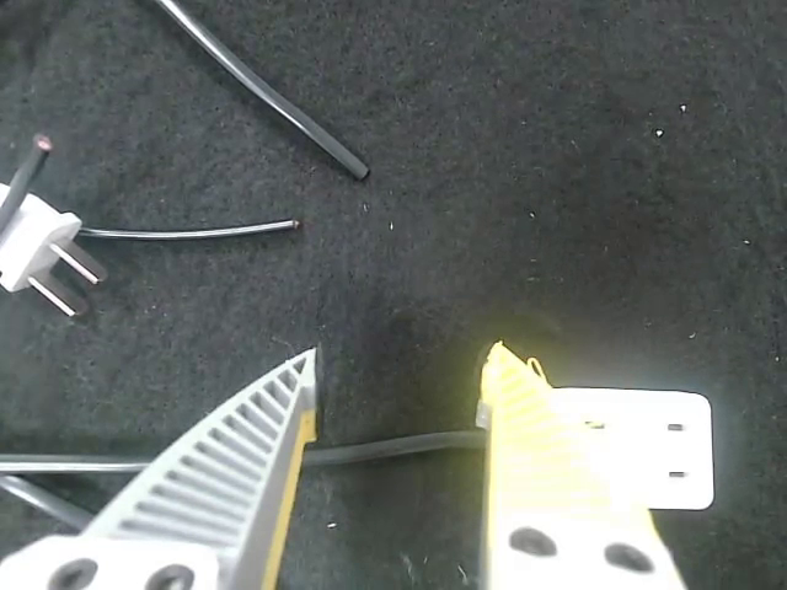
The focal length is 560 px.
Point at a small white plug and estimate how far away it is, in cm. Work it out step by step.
Location: (37, 239)
Edge pixels: (37, 289), (72, 213)
Span in the image = √((72 - 37)² + (289 - 213)²) = 84 px
True span ≈ 2.2 cm
Distance = focal length × true span / span in the image = 560 × 2.2 / 84 = 14.7 cm
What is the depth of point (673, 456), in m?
0.146
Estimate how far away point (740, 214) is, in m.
0.181
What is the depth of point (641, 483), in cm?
14.5
